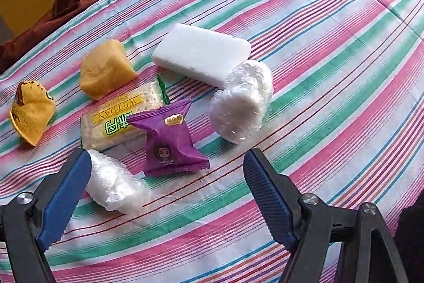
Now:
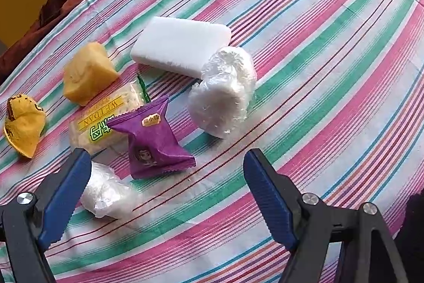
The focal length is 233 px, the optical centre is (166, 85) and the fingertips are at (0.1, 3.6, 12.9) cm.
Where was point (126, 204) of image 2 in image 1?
[137, 199]
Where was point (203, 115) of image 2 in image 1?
[223, 120]
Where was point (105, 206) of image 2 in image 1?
[118, 199]
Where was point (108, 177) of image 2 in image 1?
[122, 171]
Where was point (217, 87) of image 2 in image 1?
[240, 96]
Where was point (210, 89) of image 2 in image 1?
[232, 97]
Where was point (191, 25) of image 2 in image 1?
[215, 36]
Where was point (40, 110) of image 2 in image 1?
[50, 98]
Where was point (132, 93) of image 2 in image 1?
[151, 93]
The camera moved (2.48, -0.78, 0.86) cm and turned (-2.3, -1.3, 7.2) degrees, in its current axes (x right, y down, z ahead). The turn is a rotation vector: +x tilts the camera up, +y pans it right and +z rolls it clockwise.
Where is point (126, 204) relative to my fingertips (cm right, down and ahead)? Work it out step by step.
Match in image 1: (137, 199)
Lens distortion: too large to triangulate
Depth ≈ 16.9 cm
Right of the camera ≈ -3.3 cm
Down from the camera ≈ 9.6 cm
Offset = (right, down, depth) − fingertips = (-3.3, 9.6, 16.9) − (0.1, 3.6, 12.9) = (-3.4, 6.0, 4.0) cm
Between the fingers? no
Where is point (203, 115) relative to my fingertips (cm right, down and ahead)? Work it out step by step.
Match in image 1: (223, 120)
Lens distortion: small
With the camera's turn undone = (223, 120) rotated by (2.3, 1.3, -7.2) degrees = (232, 103)
Parallax in x = 232 − 203 = 29 px
Pixels from centre = 232 − 166 = 66 px
Depth = (focal length × move right − pixels from centre × move ahead) ÷ parallax = (233 × 2.48 − 66 × 0.86) ÷ 29 = (577.84 − 56.76) ÷ 29 = 521.08 ÷ 29 = 18.0 cm
Right of the camera = (x − centre x) × depth ÷ focal length = (203 − 166) × 18.0 ÷ 233 = 2.9 cm
Down from the camera = (y − centre y) × depth ÷ focal length = (115 − 85) × 18.0 ÷ 233 = 2.3 cm
Offset = (right, down, depth) − fingertips = (2.9, 2.3, 18.0) − (0.1, 3.6, 12.9) = (2.8, -1.3, 5.1) cm
Between the fingers? no
